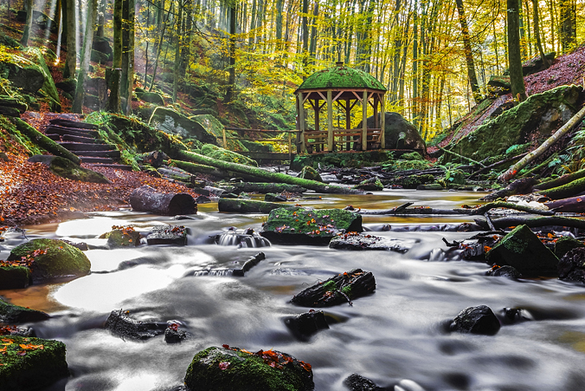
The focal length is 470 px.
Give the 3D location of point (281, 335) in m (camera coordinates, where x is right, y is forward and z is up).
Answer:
(-0.10, 4.41, -1.33)

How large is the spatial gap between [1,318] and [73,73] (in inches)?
809

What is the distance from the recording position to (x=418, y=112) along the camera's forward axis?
36417 mm

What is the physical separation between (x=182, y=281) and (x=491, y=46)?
32.9 meters

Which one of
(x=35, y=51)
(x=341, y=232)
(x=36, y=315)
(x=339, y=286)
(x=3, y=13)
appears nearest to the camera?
(x=36, y=315)

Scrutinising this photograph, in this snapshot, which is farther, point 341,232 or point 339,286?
point 341,232

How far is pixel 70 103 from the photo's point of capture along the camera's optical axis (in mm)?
21439

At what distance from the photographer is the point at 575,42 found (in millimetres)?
26140

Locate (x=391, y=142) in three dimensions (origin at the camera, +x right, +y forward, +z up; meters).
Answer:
(5.15, 24.99, 2.72)

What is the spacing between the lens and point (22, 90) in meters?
18.2

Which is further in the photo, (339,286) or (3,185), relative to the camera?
(3,185)

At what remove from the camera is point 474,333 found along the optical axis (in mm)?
4332

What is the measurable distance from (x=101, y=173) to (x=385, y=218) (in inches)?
328

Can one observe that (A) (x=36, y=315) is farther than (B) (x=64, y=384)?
Yes

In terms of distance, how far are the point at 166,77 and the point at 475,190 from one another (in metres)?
27.8

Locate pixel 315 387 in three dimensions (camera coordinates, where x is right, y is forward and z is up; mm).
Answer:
(165, 3366, -1392)

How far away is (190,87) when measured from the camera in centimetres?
3458

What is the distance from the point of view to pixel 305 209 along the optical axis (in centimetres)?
879

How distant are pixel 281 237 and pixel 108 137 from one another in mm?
10599

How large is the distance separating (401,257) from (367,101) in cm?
1669

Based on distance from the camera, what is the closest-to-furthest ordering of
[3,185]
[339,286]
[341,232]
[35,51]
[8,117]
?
[339,286] → [341,232] → [3,185] → [8,117] → [35,51]

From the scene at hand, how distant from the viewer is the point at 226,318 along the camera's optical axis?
483 centimetres

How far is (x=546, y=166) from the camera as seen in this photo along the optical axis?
511 inches
